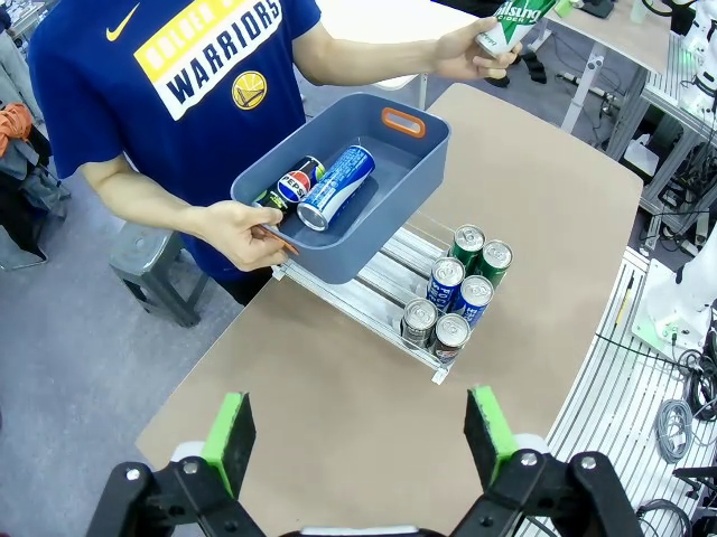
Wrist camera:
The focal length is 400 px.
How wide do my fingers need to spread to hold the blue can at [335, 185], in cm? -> 4.6 cm.
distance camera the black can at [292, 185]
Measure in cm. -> 53.9 cm.
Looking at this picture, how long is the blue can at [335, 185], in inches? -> 5.4 in.
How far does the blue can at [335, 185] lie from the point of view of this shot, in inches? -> 20.9 in.
